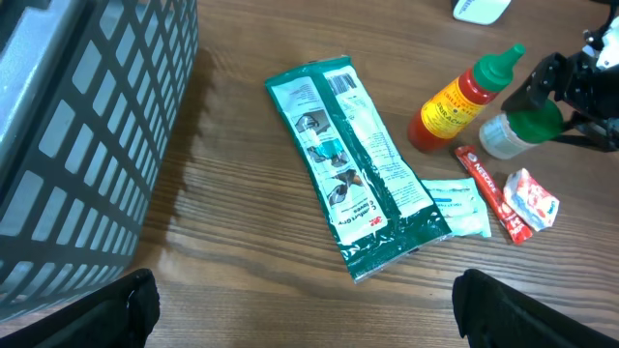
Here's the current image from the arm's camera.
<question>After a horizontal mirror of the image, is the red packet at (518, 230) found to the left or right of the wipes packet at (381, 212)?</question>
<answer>left</answer>
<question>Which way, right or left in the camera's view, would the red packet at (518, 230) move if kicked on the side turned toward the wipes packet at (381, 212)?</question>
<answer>right</answer>
